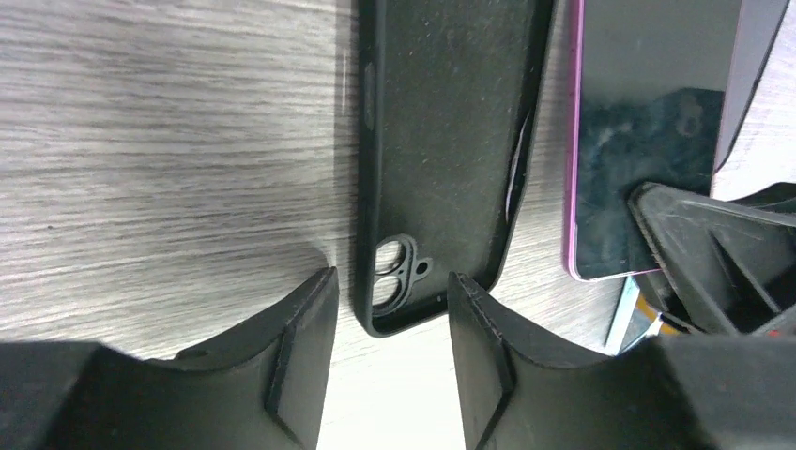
<question>How far to go forward till I'm level with the phone case at [451, 52]? (Unit: m) Format: JSON</question>
<answer>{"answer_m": 0.048}</answer>
<question>Is it a move to the right to line the TCP up with the phone case at [451, 52]? Format: JSON</question>
<answer>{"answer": true}</answer>
